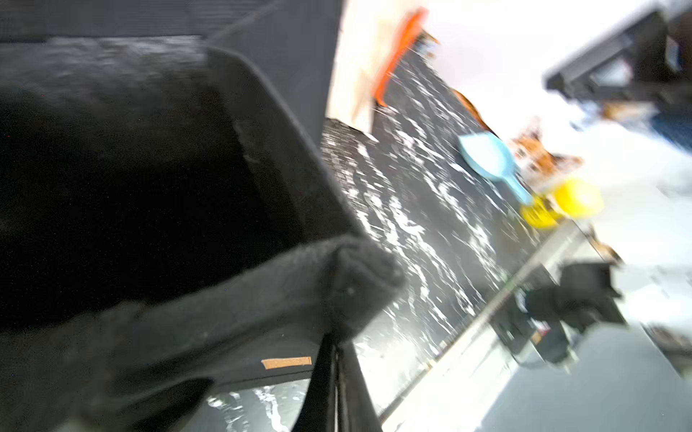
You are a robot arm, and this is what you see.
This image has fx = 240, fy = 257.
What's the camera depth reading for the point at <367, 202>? approx. 18.2 in
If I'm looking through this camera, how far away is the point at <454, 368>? approx. 15.2 in
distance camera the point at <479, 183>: approx. 22.5 in
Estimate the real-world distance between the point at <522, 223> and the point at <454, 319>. approx. 12.1 in
